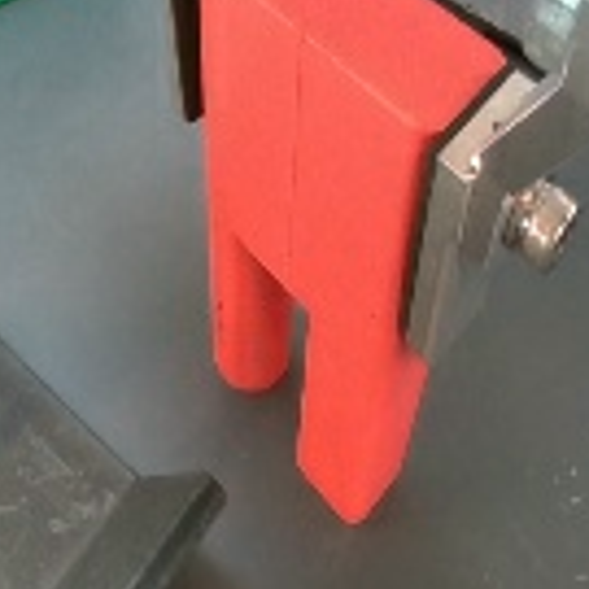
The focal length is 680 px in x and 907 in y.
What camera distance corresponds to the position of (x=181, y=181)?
9.51 inches

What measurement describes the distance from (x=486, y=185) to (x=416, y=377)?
2.17 inches

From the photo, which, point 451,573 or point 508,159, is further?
point 451,573

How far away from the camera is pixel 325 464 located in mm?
176

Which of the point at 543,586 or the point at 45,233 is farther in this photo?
the point at 45,233

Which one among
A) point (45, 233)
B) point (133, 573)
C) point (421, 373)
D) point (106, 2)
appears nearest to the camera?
point (133, 573)

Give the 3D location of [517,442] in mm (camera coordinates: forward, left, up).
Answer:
(197, -64, -32)

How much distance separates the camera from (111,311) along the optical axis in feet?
0.69

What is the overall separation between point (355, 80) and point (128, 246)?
5.10 inches

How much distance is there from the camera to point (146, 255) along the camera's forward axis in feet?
0.73

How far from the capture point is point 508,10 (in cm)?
28.4

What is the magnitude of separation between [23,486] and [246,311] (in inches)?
2.62

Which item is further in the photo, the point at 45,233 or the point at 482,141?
the point at 45,233

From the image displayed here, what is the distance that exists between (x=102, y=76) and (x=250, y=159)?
0.14 m

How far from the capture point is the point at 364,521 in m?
0.18

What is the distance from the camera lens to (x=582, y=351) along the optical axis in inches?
8.44

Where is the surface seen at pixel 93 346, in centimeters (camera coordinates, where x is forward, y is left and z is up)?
(20.4, 6.1, -1.2)

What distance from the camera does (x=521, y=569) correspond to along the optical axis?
0.583 feet

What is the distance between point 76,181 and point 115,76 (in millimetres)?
46

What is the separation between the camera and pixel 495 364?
8.27 inches

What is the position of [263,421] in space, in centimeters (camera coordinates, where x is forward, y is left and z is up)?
(19.5, 0.9, -2.7)

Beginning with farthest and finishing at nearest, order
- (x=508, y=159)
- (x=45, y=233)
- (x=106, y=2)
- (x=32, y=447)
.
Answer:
1. (x=106, y=2)
2. (x=45, y=233)
3. (x=32, y=447)
4. (x=508, y=159)

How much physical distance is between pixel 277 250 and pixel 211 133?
25mm
